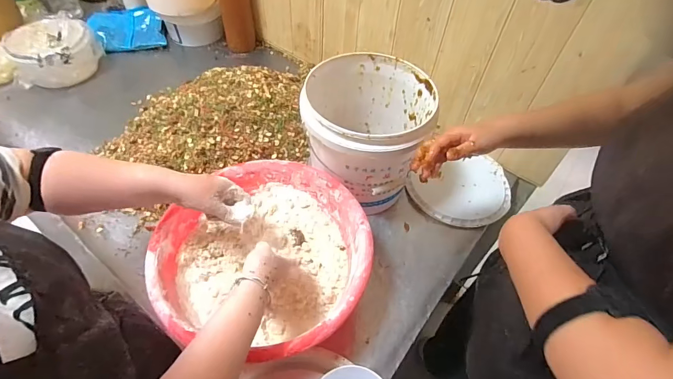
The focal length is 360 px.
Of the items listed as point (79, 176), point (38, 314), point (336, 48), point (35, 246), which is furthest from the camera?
point (336, 48)

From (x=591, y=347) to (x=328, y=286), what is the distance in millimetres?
443

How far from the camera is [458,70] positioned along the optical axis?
846 mm

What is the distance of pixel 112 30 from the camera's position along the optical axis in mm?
1154

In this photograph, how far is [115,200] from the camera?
55.7 cm

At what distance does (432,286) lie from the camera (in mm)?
730

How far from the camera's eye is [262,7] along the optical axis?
1.13 meters

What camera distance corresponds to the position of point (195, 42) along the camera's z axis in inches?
47.12

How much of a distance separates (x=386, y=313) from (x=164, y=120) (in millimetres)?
665

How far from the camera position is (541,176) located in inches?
35.03

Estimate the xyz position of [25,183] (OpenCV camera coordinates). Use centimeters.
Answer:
(-42.8, -0.8, 50.1)

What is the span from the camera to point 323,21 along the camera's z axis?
1013 millimetres

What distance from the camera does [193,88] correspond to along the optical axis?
915 mm

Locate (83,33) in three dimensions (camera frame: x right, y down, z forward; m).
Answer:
(-0.717, -0.443, 1.033)

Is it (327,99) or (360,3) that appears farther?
(360,3)

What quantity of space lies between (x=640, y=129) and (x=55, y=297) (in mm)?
684

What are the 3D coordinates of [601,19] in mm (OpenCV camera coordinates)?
(449, -288, 619)

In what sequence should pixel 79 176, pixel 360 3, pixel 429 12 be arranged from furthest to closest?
pixel 360 3, pixel 429 12, pixel 79 176

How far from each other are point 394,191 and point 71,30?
1014 mm

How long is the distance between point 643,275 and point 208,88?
89.5 cm

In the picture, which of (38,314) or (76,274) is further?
(76,274)

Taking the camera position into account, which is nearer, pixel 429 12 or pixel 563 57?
pixel 563 57

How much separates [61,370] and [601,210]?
639 mm
